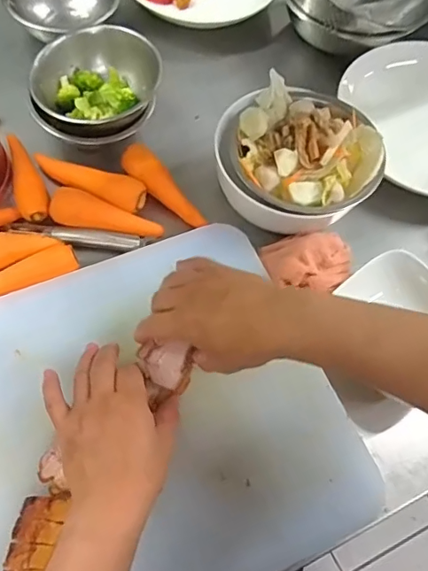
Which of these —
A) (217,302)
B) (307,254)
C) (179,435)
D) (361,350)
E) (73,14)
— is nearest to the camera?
(361,350)

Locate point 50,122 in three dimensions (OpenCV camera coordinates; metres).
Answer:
(-0.193, -0.192, 0.578)

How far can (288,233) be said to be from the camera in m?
0.589

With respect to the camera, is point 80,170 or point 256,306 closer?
point 256,306

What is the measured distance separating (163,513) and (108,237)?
308mm

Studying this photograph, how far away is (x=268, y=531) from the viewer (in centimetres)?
44.1

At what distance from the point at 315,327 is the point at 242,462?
16.9 centimetres

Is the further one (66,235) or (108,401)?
(66,235)

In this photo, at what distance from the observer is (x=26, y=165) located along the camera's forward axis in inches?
23.41

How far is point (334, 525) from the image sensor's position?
1.498 feet

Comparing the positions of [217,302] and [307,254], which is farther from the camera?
[307,254]

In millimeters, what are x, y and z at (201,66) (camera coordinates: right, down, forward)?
(-20, -334, 768)

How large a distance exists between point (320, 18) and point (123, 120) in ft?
0.993

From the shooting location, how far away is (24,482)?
1.449ft

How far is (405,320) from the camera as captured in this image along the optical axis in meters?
0.349

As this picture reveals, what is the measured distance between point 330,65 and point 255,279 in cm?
49.9

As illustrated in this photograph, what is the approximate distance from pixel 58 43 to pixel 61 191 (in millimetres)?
174

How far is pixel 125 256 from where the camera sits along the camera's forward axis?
55.5cm

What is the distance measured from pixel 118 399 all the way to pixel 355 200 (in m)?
0.343

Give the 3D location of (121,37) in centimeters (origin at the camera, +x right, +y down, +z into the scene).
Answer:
(-11.4, -30.4, 61.2)

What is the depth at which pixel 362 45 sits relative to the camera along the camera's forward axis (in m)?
0.703

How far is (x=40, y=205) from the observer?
56.1 cm

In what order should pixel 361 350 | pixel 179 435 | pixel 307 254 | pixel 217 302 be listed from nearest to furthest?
1. pixel 361 350
2. pixel 217 302
3. pixel 179 435
4. pixel 307 254
